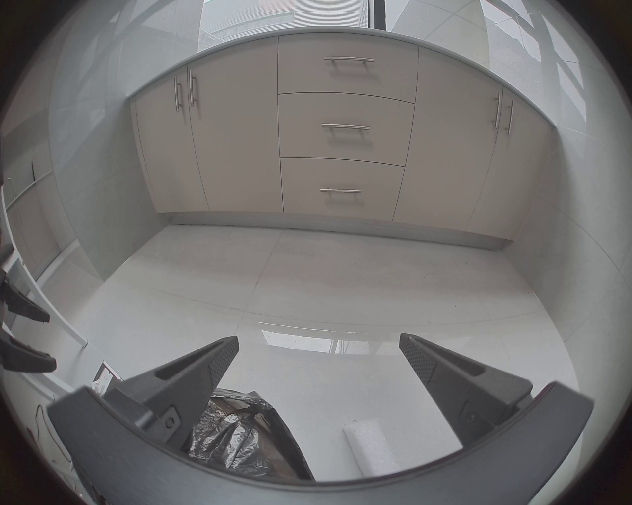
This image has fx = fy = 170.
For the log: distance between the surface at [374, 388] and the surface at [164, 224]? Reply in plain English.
Between the surface at [374, 388] and the surface at [164, 224], the distance is 126.0 cm.
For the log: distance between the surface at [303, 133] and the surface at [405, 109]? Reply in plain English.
Between the surface at [303, 133] and the surface at [405, 109], the distance is 34.8 cm.
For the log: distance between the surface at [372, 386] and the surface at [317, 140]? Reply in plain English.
Between the surface at [372, 386] and the surface at [317, 140], the distance is 70.5 cm.
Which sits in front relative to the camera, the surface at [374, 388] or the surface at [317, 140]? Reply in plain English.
Out of the surface at [374, 388] and the surface at [317, 140], closest to the camera is the surface at [374, 388].
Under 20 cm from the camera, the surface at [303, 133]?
No
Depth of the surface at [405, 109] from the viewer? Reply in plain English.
Seen from the camera, the surface at [405, 109] lies at a depth of 41.0 cm.
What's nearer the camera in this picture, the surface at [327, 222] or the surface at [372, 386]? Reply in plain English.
Looking at the surface at [327, 222] and the surface at [372, 386], what sits nearer the lens is the surface at [372, 386].
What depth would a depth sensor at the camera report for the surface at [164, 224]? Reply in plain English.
The scene depth at the surface at [164, 224] is 81.6 cm.
